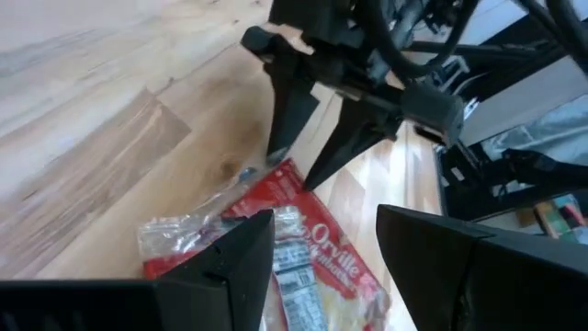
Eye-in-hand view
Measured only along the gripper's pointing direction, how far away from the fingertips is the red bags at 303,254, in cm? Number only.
8.5
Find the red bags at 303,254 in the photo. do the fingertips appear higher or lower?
higher
